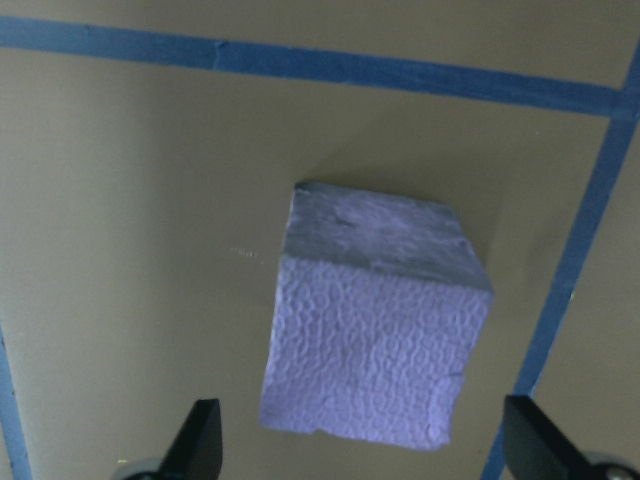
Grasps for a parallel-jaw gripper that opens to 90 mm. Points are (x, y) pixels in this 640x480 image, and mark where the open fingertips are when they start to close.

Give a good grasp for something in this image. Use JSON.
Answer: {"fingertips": [[237, 305], [497, 297]]}

